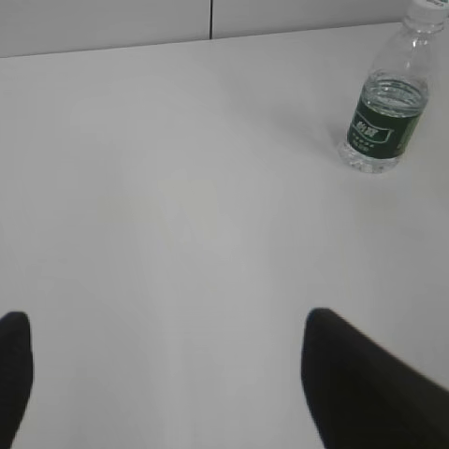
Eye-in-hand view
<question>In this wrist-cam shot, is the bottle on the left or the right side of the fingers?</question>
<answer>right</answer>
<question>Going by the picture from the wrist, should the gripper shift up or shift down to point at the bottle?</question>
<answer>up</answer>
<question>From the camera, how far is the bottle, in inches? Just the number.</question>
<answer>17.0</answer>
